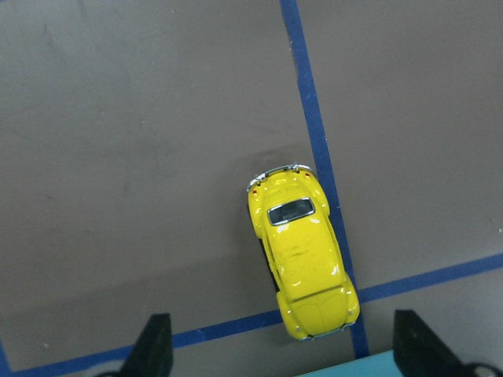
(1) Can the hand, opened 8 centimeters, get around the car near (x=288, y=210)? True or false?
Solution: true
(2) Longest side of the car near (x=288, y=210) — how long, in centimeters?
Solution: Estimated 10.2 centimeters.
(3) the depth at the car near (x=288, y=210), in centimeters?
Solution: Around 20.3 centimeters.
